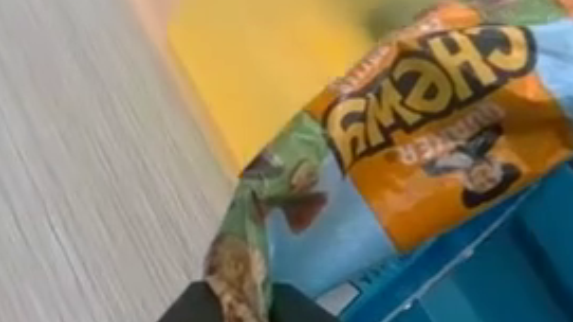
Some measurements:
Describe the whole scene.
A Chewy bar in an orange, green and light blue wrapper extends up from dark gripper tips at the bottom edge. A blue object is at the lower right, and a blurry yellow object is behind the wrapper. A pale, wood-grained surface fills the left side.
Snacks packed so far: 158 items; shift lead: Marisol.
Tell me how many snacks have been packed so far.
So far, 158 items have been packed.
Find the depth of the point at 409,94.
10.1cm
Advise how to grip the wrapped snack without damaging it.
Pinch it gently, without crushing it.
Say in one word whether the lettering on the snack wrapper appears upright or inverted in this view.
Inverted
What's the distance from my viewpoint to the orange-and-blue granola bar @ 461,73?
10.1cm
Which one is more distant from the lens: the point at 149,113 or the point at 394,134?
the point at 149,113
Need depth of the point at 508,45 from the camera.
10.3cm
